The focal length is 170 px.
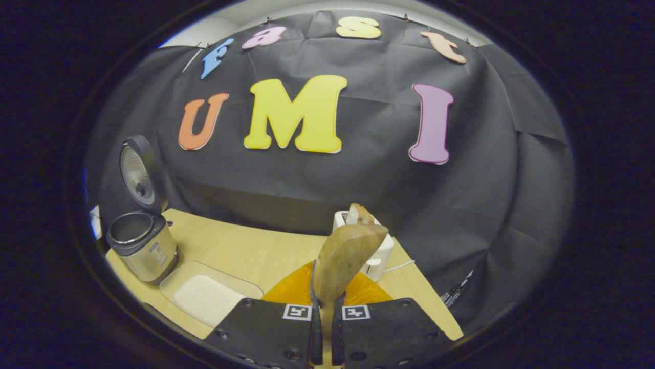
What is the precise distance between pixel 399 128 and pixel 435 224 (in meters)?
0.391

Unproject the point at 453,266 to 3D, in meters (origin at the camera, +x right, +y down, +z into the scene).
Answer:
(0.557, 0.326, 0.512)

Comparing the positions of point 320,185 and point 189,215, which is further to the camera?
point 189,215

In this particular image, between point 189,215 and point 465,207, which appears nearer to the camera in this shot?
point 465,207

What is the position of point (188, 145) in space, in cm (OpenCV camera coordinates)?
(-64.2, -29.2, 56.0)

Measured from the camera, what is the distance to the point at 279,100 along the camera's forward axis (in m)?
0.464

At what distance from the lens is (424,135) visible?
16.03 inches

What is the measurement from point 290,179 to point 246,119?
31.0cm

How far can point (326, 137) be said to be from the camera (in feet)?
1.567

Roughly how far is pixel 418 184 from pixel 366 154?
0.205 metres

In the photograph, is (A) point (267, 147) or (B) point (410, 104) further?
(A) point (267, 147)

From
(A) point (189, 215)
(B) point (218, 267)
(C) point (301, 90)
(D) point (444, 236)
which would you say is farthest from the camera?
(A) point (189, 215)

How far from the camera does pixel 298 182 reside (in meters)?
0.534

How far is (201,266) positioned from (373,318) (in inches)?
18.84

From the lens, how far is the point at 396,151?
1.469 ft

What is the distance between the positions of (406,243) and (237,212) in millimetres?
667

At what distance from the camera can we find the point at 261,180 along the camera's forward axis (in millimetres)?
549

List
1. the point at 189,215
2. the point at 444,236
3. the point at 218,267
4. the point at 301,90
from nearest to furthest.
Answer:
the point at 218,267
the point at 301,90
the point at 444,236
the point at 189,215

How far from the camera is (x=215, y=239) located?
1.622 feet

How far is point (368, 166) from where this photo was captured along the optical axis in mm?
481

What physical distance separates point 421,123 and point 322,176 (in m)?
0.365

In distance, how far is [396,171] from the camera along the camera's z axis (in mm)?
472

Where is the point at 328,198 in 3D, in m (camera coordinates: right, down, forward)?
(0.013, -0.005, 0.536)
